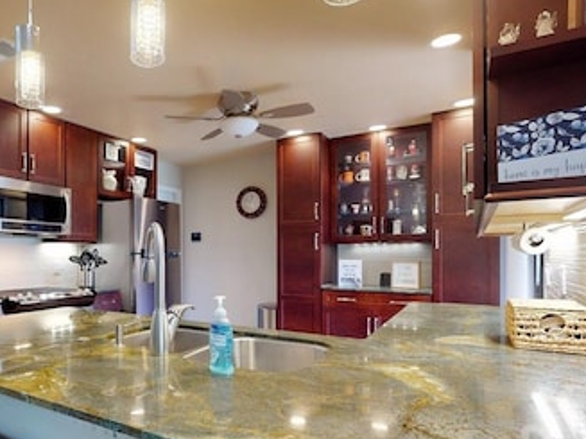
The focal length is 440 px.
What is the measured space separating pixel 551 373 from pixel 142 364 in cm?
102

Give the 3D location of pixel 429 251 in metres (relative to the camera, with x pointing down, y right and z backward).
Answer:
(0.33, 1.17, -4.58)

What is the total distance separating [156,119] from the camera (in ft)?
12.1

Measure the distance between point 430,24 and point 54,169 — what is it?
2872 millimetres

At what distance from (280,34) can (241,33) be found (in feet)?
0.68

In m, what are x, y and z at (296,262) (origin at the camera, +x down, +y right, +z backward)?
(0.45, -0.03, -4.54)

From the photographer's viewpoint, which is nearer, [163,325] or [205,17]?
[163,325]

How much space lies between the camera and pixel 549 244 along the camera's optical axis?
215cm

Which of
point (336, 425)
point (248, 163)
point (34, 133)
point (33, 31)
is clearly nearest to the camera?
point (336, 425)

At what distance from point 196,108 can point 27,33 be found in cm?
204

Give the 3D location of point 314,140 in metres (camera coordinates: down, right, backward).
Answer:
(-0.74, 0.12, -4.53)

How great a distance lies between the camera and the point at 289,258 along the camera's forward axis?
15.0 feet

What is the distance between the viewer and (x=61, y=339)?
4.42 feet

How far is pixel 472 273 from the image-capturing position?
408 cm

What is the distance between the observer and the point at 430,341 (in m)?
1.61

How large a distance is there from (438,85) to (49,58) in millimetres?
2537

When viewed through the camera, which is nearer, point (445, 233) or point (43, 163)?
point (43, 163)

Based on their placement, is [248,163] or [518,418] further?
[248,163]

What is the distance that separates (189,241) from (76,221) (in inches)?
75.9

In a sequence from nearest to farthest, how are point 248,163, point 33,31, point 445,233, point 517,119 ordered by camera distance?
point 517,119 → point 33,31 → point 445,233 → point 248,163

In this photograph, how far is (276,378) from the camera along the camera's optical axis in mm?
1040

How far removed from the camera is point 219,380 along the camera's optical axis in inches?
39.6

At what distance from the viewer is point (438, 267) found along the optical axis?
4161 millimetres
